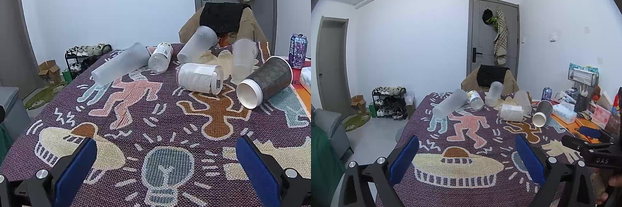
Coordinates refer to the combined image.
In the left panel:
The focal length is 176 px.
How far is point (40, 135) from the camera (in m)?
0.318
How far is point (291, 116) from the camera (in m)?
0.294
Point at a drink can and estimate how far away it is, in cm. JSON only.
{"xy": [297, 46], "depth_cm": 43.9}
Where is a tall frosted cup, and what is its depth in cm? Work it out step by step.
Pixel: (120, 66)
Opposite edges: (114, 56), (125, 74)
Size in the image = √((125 - 114)² + (74 - 56)²) = 21 px
Real size ≈ 6.9 cm
Distance from the camera = focal length · real size / size in the image = 176 · 6.9 / 21 = 57.8 cm
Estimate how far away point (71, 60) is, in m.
2.104
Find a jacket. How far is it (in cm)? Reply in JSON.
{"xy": [222, 19], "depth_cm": 98.9}
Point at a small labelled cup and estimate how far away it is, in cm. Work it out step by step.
Pixel: (160, 60)
Opposite edges: (152, 53), (170, 62)
Size in the image = √((170 - 152)² + (62 - 53)²) = 20 px
Real size ≈ 5.9 cm
Distance from the camera = focal length · real size / size in the image = 176 · 5.9 / 20 = 51.9 cm
